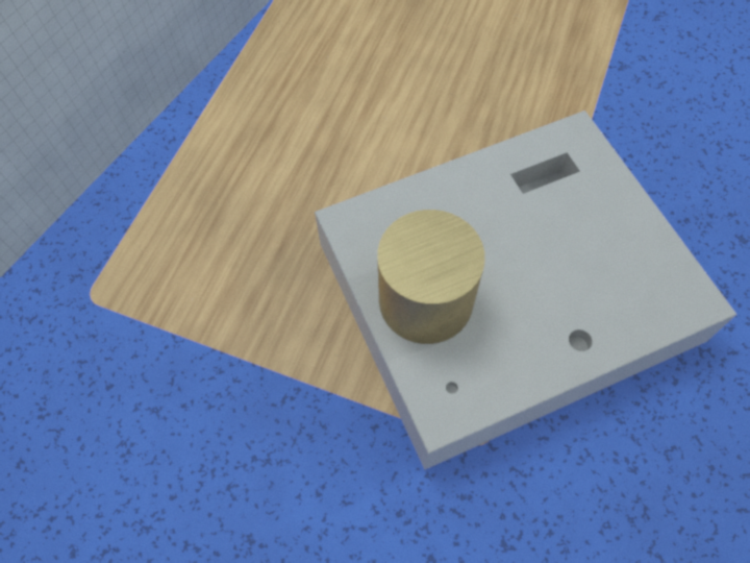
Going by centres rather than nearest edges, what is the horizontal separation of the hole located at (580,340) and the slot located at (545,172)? About 11 centimeters
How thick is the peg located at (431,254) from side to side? About 5 centimeters
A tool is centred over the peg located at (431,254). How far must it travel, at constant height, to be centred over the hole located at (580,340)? About 8 centimeters
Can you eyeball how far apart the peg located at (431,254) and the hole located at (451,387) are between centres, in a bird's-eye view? About 5 centimeters
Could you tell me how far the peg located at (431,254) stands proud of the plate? About 5 centimeters
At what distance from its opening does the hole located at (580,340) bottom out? About 1 centimeter
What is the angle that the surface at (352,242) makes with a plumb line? About 90°
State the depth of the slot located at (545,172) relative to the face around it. About 2 centimeters
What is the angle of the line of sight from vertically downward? About 27°
